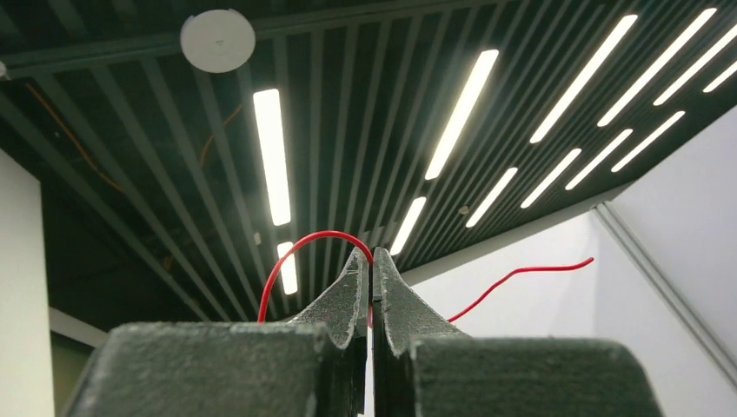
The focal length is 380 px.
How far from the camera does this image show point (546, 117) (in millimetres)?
2926

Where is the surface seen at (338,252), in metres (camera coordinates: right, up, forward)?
(-0.358, -0.394, 3.671)

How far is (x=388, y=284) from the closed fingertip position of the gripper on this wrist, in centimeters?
4.7

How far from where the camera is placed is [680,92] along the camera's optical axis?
365.5 cm

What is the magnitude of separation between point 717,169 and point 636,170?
5421mm

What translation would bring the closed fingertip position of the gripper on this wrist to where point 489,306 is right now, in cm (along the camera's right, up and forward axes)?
(23.6, -17.6, 61.9)

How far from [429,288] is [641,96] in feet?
12.064

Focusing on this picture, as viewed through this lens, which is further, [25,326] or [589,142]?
[589,142]

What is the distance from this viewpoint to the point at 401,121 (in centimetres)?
232.2

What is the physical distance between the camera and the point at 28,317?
3.808 feet

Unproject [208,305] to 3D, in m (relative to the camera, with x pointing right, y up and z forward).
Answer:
(-1.546, -0.864, 3.456)

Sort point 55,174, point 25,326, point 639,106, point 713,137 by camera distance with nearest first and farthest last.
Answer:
point 713,137 → point 25,326 → point 55,174 → point 639,106

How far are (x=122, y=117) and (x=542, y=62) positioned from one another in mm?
2365

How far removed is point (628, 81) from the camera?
10.014 ft

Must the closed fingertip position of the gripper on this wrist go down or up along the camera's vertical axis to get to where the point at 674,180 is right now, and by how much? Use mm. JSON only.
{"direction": "up", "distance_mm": 82}

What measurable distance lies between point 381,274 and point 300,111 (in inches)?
76.15

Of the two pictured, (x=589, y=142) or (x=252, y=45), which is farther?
(x=589, y=142)

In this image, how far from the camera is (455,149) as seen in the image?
112.55 inches

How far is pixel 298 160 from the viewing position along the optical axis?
2.230 metres

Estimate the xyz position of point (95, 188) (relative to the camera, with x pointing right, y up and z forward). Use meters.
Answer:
(-1.405, 0.116, 1.863)

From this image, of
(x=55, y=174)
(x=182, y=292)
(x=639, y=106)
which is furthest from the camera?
(x=639, y=106)

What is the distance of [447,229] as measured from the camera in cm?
420.1

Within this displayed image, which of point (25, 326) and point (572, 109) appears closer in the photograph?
point (25, 326)

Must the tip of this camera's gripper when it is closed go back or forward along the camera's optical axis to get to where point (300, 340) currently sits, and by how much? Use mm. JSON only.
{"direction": "back", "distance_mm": 116}

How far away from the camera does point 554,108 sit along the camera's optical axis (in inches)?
111.73

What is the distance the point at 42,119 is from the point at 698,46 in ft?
14.292

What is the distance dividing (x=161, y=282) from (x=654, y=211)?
315.4 centimetres
